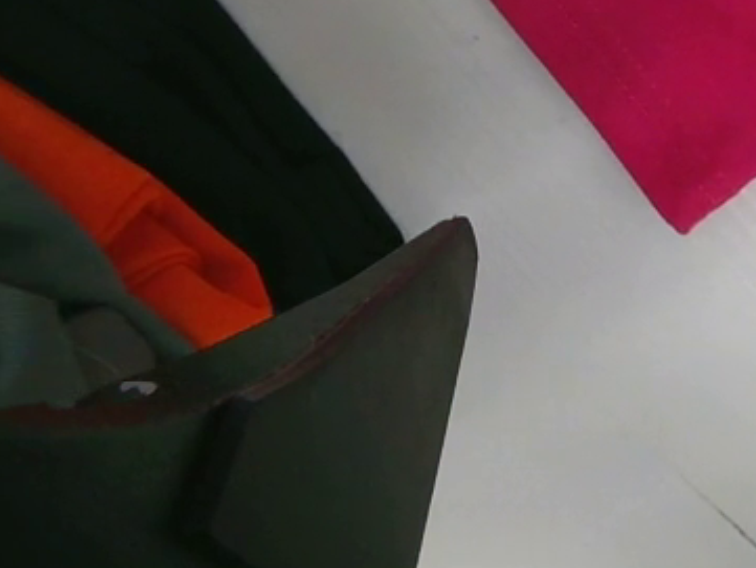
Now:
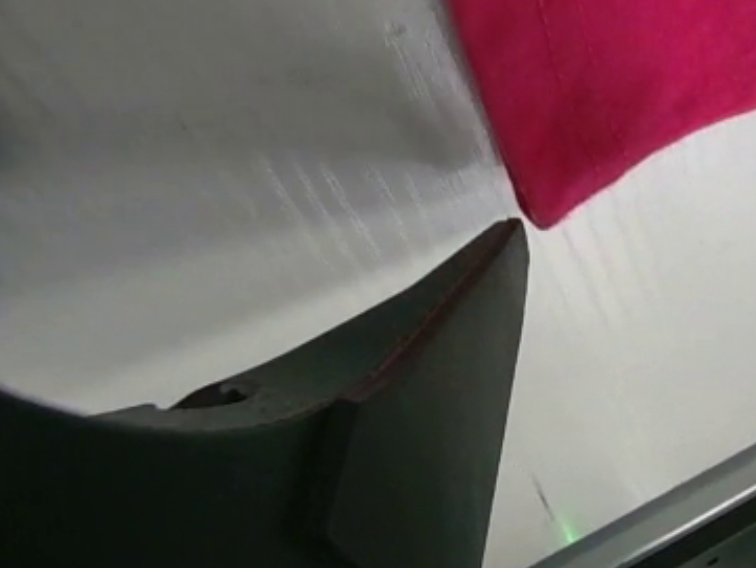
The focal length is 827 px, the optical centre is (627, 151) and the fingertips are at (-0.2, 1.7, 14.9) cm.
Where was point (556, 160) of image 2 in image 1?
[674, 185]
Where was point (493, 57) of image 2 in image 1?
[604, 124]
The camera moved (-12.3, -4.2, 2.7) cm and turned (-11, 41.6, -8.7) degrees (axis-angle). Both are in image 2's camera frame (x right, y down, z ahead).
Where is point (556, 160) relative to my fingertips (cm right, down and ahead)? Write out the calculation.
Match in image 1: (674, 185)
Lens distortion: small
Corrected for the turn = (674, 185) rotated by (11, -41.6, 8.7) degrees = (-24, -44)
Parallax in x = -24 - 556 = -580 px
Pixels from centre = -24 - 627 = -651 px
Depth = (focal length * move right - pixels from centre * move ahead) / parallax = (827 * (-12.3) - (-651) * 2.7) / (-580) = (-10172.1 - (-1757.7)) / (-580) = -8414.4 / (-580) = 14.5 cm
Right of the camera = (x - centre x) * depth / focal length = (556 - 627) * 14.5 / 827 = -1.2 cm
Down from the camera = (y - centre y) * depth / focal length = (160 - 151) * 14.5 / 827 = 0.2 cm
Offset = (right, down, depth) - fingertips = (-1.2, 0.2, 14.5) - (-0.2, 1.7, 14.9) = (-1.0, -1.5, -0.4) cm
Would the fingertips close on that exact spot? maybe
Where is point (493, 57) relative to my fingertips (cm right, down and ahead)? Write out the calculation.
Match in image 1: (604, 124)
Lens distortion: small
Corrected for the turn = (604, 124) rotated by (11, -41.6, 8.7) degrees = (-140, -152)
Parallax in x = -140 - 493 = -633 px
Pixels from centre = -140 - 627 = -767 px
Depth = (focal length * move right - pixels from centre * move ahead) / parallax = (827 * (-12.3) - (-767) * 2.7) / (-633) = (-10172.1 - (-2070.9)) / (-633) = -8101.2 / (-633) = 12.8 cm
Right of the camera = (x - centre x) * depth / focal length = (493 - 627) * 12.8 / 827 = -2.1 cm
Down from the camera = (y - centre y) * depth / focal length = (57 - 151) * 12.8 / 827 = -1.5 cm
Offset = (right, down, depth) - fingertips = (-2.1, -1.5, 12.8) - (-0.2, 1.7, 14.9) = (-1.9, -3.2, -2.1) cm
Would the fingertips close on that exact spot? no
